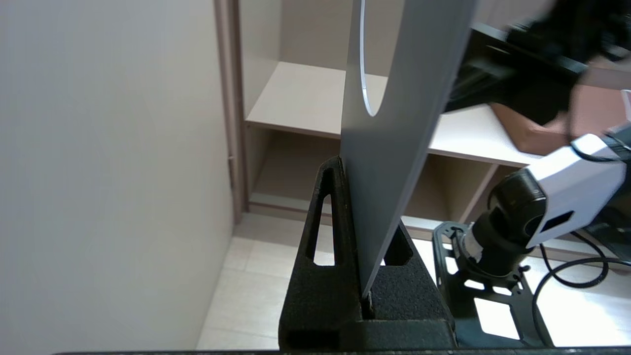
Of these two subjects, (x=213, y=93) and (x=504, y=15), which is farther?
(x=504, y=15)

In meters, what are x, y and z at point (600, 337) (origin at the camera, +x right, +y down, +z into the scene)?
(0.913, 0.501, 1.020)

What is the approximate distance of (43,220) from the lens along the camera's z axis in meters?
0.321

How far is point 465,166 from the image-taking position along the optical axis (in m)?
1.124

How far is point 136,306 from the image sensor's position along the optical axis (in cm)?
52.1

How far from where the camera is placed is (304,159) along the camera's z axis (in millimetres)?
1379

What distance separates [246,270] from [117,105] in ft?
2.414

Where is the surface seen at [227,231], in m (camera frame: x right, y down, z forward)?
(-0.296, 0.167, 1.055)

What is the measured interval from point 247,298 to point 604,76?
1.479m

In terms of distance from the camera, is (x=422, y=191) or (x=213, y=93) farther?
(x=422, y=191)

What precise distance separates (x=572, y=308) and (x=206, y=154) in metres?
1.283

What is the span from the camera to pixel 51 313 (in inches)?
13.60

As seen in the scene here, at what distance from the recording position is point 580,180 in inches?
15.25

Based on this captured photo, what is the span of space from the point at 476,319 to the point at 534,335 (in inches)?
3.10

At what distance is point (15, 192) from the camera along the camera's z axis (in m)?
0.288

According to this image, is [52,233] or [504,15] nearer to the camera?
[52,233]

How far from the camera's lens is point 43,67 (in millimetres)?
302
